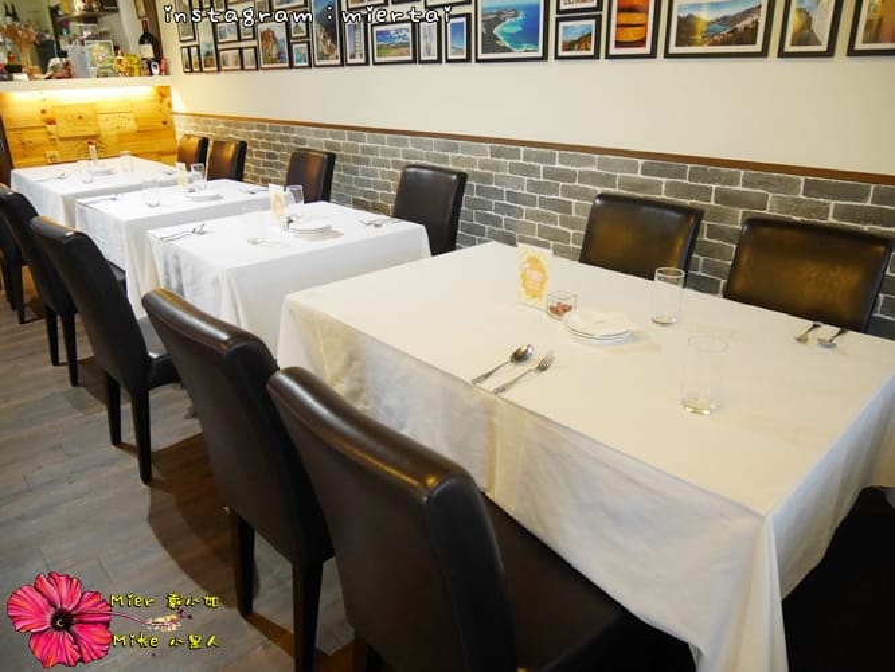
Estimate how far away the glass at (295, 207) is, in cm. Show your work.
Endpoints: (293, 185), (295, 221)
True size ≈ 14.0 cm
Size in pixels = √((295 − 293)² + (221 − 185)²) = 36 px
Focal length ≈ 620 px
Distance = focal length × true size / size in pixels = 620 × 14.0 / 36 = 241.1 cm
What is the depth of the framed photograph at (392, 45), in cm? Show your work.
Endpoints: (371, 43), (414, 43)
True size ≈ 22.0 cm
Size in pixels = 414 − 371 = 43 px
Distance = focal length × true size / size in pixels = 620 × 22.0 / 43 = 317.2 cm
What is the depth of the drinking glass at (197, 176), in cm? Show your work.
Endpoints: (196, 163), (199, 189)
True size ≈ 13.8 cm
Size in pixels = √((199 − 196)² + (189 − 163)²) = 26 px
Distance = focal length × true size / size in pixels = 620 × 13.8 / 26 = 329.1 cm
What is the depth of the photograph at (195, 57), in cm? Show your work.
Endpoints: (193, 46), (198, 72)
True size ≈ 21.0 cm
Size in pixels = √((198 − 193)² + (72 − 46)²) = 26 px
Distance = focal length × true size / size in pixels = 620 × 21.0 / 26 = 500.8 cm
